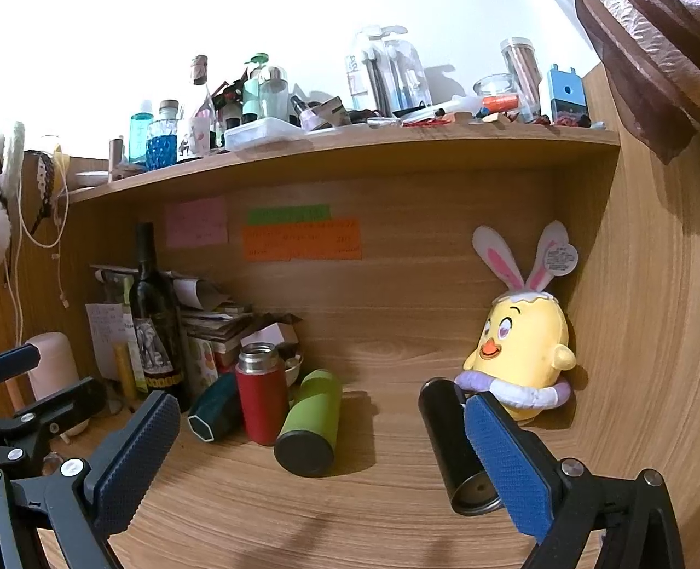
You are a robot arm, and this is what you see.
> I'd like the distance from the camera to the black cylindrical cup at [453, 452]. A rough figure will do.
Its depth is about 29 centimeters.
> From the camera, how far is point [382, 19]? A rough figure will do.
47 centimeters, roughly.
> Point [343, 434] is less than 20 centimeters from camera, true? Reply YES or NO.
NO
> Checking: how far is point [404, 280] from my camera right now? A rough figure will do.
It's roughly 54 centimeters from the lens.
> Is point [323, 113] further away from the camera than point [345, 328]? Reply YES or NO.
NO
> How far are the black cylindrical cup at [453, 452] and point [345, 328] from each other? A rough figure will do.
It's about 32 centimeters.
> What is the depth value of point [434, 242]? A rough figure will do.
Roughly 52 centimeters.
